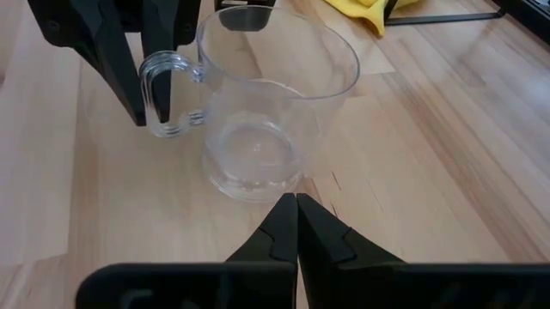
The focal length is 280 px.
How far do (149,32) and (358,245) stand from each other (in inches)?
5.61

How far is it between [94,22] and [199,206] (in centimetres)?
10.2

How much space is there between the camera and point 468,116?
247 mm

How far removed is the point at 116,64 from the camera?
11.4cm

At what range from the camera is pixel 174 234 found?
15.2 centimetres

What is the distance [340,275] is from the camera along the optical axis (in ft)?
0.191

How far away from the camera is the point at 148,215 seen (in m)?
0.156

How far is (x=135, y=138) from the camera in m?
0.182

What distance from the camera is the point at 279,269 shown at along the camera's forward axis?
0.036 metres

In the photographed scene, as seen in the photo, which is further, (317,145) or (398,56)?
(398,56)

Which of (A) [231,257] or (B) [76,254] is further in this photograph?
(B) [76,254]

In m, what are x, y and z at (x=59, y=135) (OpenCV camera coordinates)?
(-0.135, -0.014, 0.175)

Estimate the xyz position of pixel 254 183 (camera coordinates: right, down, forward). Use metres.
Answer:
(-0.011, 0.016, 0.167)

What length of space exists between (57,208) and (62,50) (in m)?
0.137

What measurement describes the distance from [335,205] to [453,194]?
3.56 inches

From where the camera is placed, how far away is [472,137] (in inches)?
9.17

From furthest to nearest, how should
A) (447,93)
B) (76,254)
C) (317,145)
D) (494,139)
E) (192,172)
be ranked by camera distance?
(447,93), (494,139), (317,145), (192,172), (76,254)
